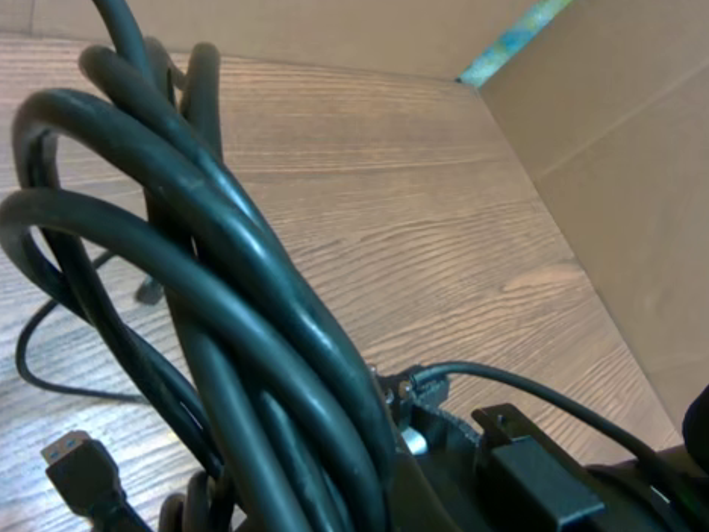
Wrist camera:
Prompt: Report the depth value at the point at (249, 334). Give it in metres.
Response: 0.06 m

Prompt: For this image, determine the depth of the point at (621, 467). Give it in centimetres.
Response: 17 cm

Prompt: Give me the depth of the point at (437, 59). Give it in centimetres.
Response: 81 cm

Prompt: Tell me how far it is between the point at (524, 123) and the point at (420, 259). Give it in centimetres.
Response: 43 cm

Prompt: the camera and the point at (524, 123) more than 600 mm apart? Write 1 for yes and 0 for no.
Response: 1

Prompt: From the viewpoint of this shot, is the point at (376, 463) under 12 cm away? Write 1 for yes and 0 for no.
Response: 1

